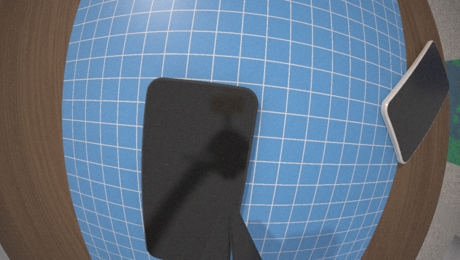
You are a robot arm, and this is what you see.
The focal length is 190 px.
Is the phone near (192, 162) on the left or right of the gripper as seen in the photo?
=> Left, no doubt.
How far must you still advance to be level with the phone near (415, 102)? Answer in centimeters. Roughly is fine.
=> I'd say 3 centimeters.
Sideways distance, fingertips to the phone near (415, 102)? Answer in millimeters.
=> Approximately 186 millimeters to the right.
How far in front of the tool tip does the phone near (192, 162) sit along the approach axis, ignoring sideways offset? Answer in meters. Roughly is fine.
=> Roughly 0.03 meters ahead of the tips.
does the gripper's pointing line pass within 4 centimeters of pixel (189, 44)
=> nope
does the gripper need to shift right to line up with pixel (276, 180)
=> yep
